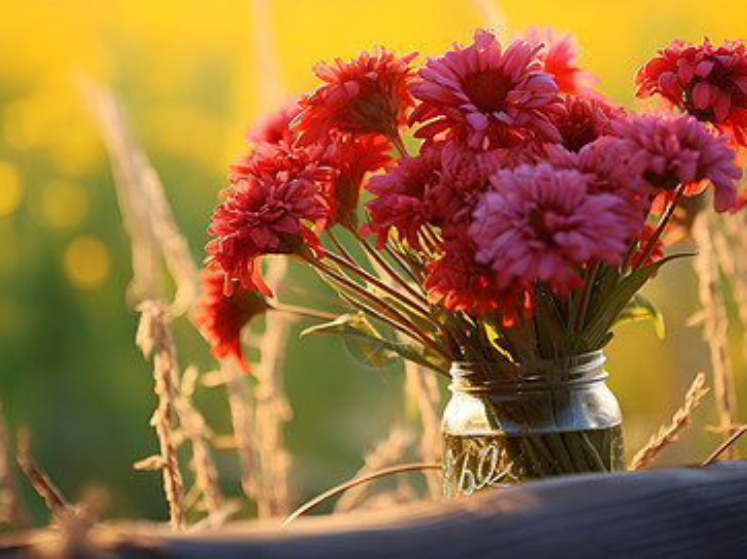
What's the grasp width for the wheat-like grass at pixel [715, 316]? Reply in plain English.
A gripper closing on the wheat-like grass at pixel [715, 316] needs an opening of about 1.4 cm.
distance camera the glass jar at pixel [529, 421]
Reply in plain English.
The glass jar at pixel [529, 421] lies at roughly 62.9 cm from the camera.
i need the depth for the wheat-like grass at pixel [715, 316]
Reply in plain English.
The wheat-like grass at pixel [715, 316] has a depth from the camera of 82.3 cm.
